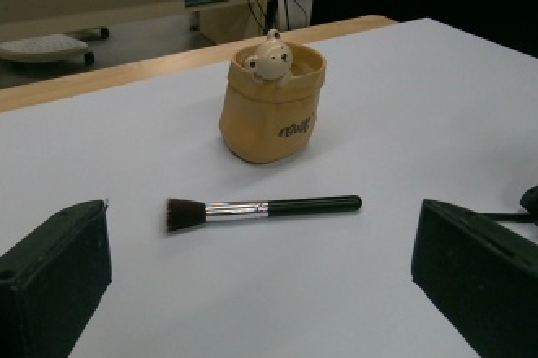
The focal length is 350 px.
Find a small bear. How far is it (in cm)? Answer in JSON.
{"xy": [269, 64], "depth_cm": 23.7}
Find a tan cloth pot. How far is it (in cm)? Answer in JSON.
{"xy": [269, 117], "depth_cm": 27.2}
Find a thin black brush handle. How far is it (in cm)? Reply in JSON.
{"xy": [330, 204], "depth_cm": 26.2}
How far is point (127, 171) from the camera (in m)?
0.294
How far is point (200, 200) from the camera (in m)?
0.273
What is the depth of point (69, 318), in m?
0.077
